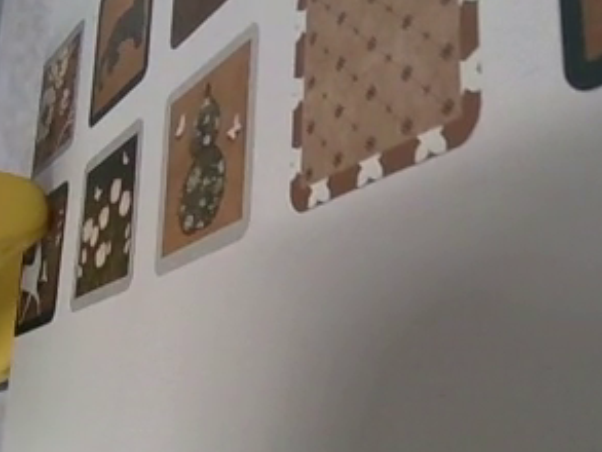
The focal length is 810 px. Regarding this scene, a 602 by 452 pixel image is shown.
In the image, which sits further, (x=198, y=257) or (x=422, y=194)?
(x=198, y=257)

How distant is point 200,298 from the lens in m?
0.14

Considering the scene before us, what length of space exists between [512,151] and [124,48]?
13.6 centimetres

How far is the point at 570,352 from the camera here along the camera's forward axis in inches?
2.96

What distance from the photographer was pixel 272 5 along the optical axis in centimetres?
14.1

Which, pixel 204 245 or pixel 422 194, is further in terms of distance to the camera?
pixel 204 245

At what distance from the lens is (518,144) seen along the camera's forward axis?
0.283ft

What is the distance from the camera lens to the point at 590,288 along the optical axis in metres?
0.07

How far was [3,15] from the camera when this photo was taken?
791 millimetres

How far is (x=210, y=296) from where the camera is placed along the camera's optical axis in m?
0.14

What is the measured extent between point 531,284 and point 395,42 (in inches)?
1.67

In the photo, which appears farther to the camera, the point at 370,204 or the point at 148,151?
the point at 148,151

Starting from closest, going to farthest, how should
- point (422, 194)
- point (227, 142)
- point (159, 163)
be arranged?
point (422, 194) → point (227, 142) → point (159, 163)

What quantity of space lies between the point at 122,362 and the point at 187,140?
4.8 centimetres

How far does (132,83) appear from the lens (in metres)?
0.19

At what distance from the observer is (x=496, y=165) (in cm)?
8.8

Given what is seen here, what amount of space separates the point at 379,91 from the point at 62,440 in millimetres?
123

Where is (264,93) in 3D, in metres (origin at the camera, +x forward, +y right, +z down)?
(0.137, -0.006, -0.022)

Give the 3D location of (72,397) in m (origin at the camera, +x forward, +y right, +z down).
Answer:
(0.189, -0.052, 0.040)

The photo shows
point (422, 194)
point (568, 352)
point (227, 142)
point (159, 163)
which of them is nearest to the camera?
point (568, 352)

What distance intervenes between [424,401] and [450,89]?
37 millimetres

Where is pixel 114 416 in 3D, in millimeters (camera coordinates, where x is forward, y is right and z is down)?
(167, -38, 39)
